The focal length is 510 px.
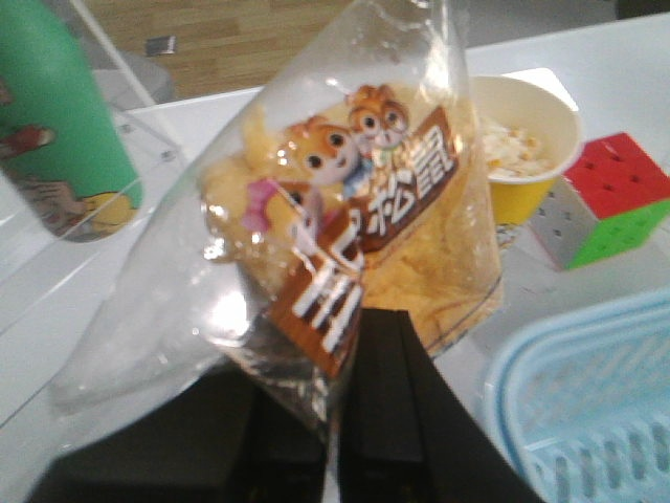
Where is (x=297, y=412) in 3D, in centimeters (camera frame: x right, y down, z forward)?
(-0.6, 3.0, 8.3)

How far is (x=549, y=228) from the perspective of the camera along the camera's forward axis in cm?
52.6

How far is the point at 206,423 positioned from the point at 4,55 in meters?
0.227

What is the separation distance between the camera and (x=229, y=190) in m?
0.102

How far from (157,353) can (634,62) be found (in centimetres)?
79.4

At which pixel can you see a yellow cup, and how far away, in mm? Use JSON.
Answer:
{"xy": [523, 146], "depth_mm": 420}

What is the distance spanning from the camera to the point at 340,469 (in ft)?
0.262

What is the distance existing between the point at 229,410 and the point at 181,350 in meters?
0.037

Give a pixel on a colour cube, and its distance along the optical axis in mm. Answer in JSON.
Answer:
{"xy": [601, 199], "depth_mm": 469}

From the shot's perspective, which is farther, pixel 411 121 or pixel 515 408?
pixel 515 408

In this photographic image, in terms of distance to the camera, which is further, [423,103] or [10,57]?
[10,57]

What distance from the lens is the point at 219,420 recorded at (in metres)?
0.074

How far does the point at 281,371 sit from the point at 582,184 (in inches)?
18.23

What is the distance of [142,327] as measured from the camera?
0.136 meters

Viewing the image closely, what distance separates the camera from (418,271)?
0.421ft

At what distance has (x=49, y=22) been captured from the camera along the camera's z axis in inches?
9.43

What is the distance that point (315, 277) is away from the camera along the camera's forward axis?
0.091 metres

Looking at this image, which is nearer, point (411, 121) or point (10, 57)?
point (411, 121)

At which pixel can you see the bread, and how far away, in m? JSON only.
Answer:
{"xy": [356, 226], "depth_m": 0.102}

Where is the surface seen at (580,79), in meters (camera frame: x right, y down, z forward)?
(0.331, -0.201, 0.700)
